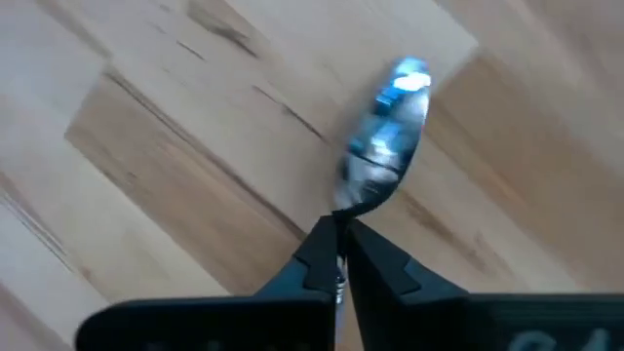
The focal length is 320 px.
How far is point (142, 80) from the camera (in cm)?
12.3
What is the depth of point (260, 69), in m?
0.113
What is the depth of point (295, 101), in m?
0.113
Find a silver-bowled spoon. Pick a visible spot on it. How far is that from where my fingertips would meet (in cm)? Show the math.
Where the fingertips would meet: at (348, 228), depth ≈ 10.9 cm
Silver-bowled spoon: at (381, 146), depth ≈ 10.0 cm
Forward = object depth - fingertip depth = 10.0 - 10.9 = -0.9 cm
Right of the fingertips ≈ 1.0 cm
Down from the fingertips ≈ -2.7 cm
Straight-line distance = sqrt(forward^2 + right^2 + down^2) = sqrt((-0.9)^2 + 1.0^2 + (-2.7)^2) = 3.0 cm
